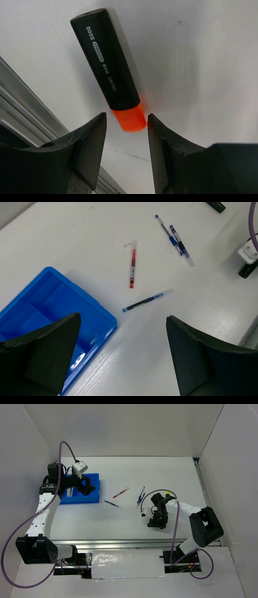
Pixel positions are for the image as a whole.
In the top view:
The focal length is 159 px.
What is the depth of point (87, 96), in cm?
14.8
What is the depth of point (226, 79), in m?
0.12
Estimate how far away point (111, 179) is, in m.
0.31
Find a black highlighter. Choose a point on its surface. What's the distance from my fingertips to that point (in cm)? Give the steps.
Where the fingertips would meet: pixel (126, 116), depth ≈ 14.9 cm
Black highlighter: pixel (109, 73), depth ≈ 11.1 cm
Ahead = object depth - fingertip depth = 11.1 - 14.9 = -3.8 cm
Right of the fingertips ≈ -1.0 cm
Down from the fingertips ≈ -3.5 cm
Distance = √(ahead² + right² + down²) = √((-3.8)² + (-1.0)² + (-3.5)²) = 5.3 cm
